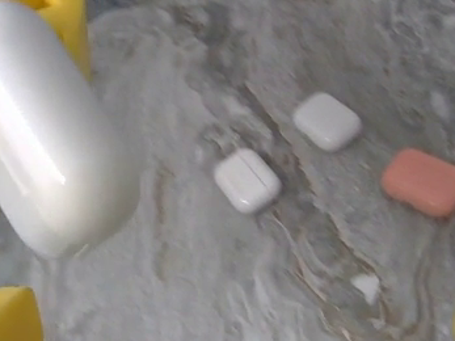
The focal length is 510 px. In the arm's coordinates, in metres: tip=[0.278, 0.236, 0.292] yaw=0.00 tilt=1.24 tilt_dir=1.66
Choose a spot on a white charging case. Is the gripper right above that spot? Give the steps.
White charging case: pixel (58, 168)
Where the gripper would land: below the picture
Gap right in the picture: about -0.032 m
Gap up in the picture: about 0.022 m
Picture right, in the arm's axes = (cos(yaw), sin(yaw)) = (cos(0.00), sin(0.00)) = (1.000, 0.000)
Picture up, in the arm's axes = (-sin(yaw), cos(yaw)) = (0.000, 1.000)
Move = gap right * picture right + gap up * picture up = -0.032 * (1.000, 0.000) + 0.022 * (0.000, 1.000) = (-0.032, 0.022) m
Goal = tip + move = (0.278, 0.236) + (-0.032, 0.022) = (0.246, 0.258) m
Distance to move = sqrt((-0.032)^2 + 0.022^2) = 0.039 m
Lined up (within 0.02 m)? 0.039 >= 0.02, so no
